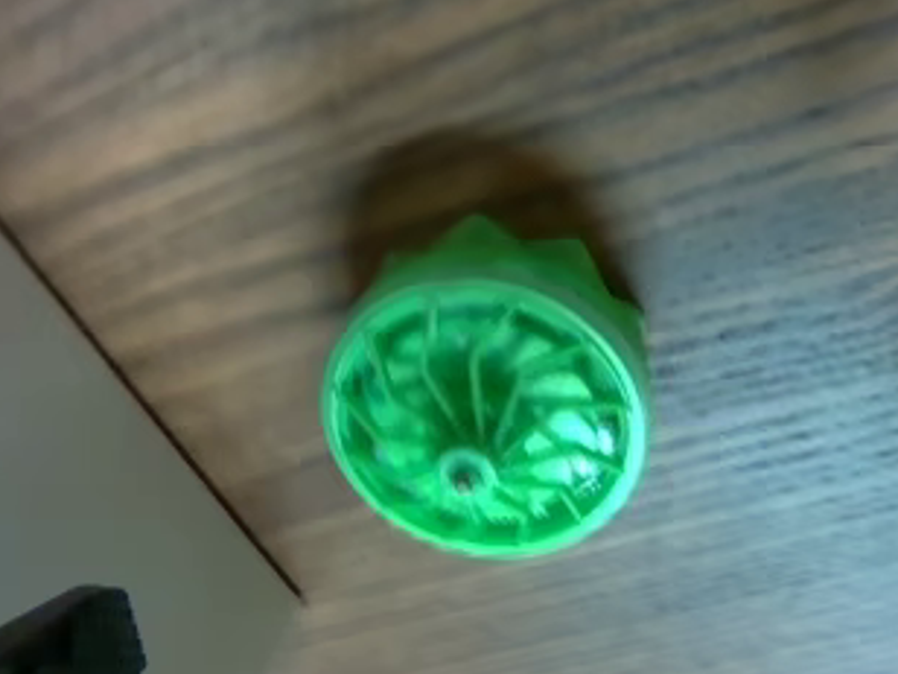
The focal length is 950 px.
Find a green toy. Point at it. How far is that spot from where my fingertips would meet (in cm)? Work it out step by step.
Where the fingertips would meet: pixel (569, 641), depth ≈ 9.5 cm
Green toy: pixel (485, 386), depth ≈ 14.0 cm
Forward = object depth - fingertip depth = 14.0 - 9.5 = 4.5 cm
Right of the fingertips ≈ -1.3 cm
Down from the fingertips ≈ -2.1 cm
Distance = √(forward² + right² + down²) = √(4.5² + (-1.3)² + (-2.1)²) = 5.1 cm
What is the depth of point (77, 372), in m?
0.167
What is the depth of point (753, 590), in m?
0.185
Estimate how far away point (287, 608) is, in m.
0.192
